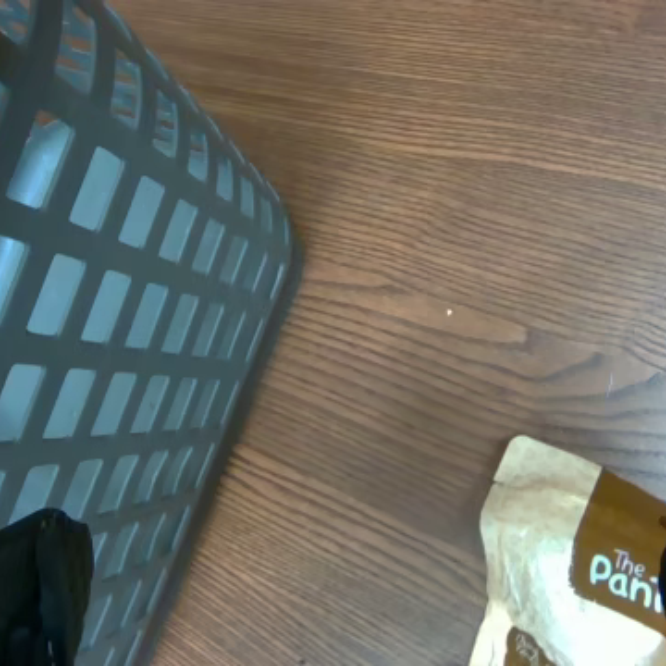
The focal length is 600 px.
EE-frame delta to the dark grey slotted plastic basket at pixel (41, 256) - left 96 mm, up 16 mm, forward 97 mm
